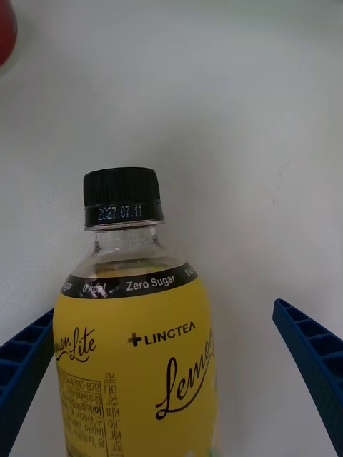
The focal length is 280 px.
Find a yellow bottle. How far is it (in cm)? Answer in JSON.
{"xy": [136, 357], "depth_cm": 8.6}
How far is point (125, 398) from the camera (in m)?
0.086
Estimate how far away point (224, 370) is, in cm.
16.1
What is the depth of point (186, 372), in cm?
9.2
